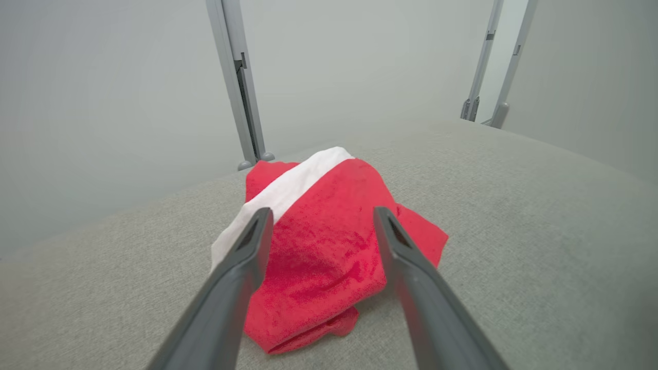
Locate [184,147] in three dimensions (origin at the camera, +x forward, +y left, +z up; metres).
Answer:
(0.563, 0.318, 0.071)

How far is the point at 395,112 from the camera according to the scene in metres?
0.90

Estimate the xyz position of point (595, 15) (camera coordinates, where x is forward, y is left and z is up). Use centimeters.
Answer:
(67.5, -77.6, 47.5)

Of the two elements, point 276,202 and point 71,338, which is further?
point 71,338

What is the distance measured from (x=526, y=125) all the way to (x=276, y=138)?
0.91m

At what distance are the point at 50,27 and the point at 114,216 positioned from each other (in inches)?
12.96

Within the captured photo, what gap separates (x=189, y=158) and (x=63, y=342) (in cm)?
45.0

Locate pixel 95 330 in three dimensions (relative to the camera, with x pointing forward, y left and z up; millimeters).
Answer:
(185, 179, -117)

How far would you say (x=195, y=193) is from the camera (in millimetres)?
343

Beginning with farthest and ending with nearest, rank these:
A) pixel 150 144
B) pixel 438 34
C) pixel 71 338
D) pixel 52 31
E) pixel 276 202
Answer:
pixel 438 34, pixel 150 144, pixel 52 31, pixel 71 338, pixel 276 202

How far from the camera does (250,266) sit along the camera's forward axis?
0.08 m

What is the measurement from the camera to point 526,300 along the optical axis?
20.1 centimetres

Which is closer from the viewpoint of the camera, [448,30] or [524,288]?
[524,288]

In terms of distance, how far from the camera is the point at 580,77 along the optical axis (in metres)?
0.75

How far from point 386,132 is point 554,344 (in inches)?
15.42

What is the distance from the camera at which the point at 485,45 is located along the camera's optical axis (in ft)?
3.12

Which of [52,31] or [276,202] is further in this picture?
[52,31]

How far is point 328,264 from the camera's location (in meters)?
0.16

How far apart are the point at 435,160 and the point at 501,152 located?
134 mm

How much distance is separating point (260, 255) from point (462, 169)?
364 millimetres

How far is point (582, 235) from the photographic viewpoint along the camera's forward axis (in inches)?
10.16

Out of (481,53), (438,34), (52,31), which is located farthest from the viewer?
(481,53)

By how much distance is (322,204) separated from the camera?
0.550 ft
